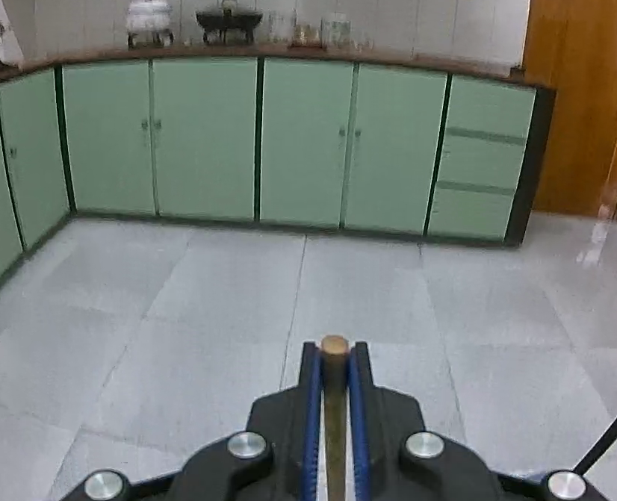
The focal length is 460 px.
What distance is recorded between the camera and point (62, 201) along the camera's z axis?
1.934 m

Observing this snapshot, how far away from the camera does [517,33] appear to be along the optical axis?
1970 mm

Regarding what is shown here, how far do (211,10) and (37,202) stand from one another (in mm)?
1124

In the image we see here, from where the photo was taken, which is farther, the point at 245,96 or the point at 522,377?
the point at 245,96

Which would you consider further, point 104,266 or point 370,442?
point 104,266

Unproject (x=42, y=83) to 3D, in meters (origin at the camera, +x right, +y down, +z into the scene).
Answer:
(-1.150, -0.704, 1.635)

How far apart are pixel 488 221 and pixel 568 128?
0.883 meters

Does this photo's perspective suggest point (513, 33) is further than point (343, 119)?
Yes

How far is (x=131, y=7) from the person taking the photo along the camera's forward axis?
176.4cm

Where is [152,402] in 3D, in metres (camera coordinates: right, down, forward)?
(-0.421, 0.407, 1.137)

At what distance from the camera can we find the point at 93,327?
4.543ft

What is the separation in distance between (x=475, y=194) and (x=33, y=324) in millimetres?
1790

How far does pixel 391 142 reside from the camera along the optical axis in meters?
1.777

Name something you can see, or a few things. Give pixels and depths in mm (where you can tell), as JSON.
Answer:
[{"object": "wooden-handled utensil", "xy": [335, 467]}, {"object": "tiled floor", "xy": [257, 318], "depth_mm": 1487}]

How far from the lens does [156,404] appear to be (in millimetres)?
1132

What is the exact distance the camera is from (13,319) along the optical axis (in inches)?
53.63

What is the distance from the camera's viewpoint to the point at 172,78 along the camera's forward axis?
171.4 cm

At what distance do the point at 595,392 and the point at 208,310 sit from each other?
1296 millimetres
